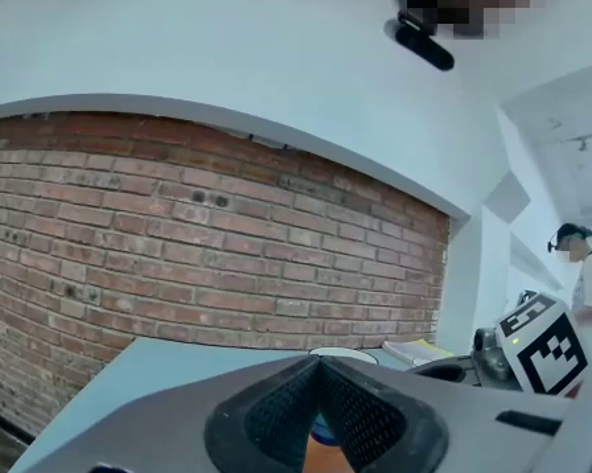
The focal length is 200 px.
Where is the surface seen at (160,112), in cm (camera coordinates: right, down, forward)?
(-40.6, -37.7, 50.6)

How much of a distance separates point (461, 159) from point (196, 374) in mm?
1294

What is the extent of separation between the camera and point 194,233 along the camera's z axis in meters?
0.56

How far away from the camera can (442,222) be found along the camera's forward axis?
86.9 cm

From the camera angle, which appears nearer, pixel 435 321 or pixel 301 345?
pixel 301 345

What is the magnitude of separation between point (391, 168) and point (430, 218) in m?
0.41

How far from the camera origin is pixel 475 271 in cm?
69.5

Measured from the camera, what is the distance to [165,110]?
0.50 m

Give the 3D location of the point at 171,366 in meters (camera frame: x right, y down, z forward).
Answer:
(-0.299, 0.292, 0.371)

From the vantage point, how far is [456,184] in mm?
725

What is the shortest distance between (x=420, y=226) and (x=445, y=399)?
93.8cm

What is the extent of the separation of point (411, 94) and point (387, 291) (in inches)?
33.77

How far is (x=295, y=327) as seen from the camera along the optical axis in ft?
1.99

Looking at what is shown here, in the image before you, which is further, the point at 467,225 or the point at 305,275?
the point at 467,225

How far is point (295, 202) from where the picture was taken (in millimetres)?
655

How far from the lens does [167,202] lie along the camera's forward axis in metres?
0.54

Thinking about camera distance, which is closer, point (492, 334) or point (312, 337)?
point (492, 334)
